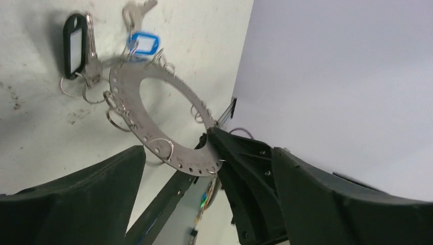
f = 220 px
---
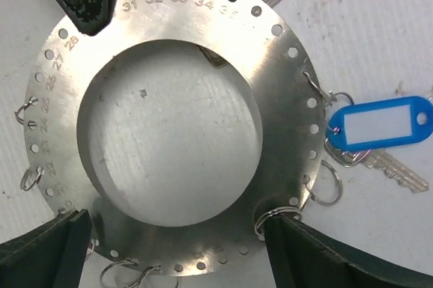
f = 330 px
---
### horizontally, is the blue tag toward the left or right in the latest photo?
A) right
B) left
A

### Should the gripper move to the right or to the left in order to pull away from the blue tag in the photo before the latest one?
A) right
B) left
A

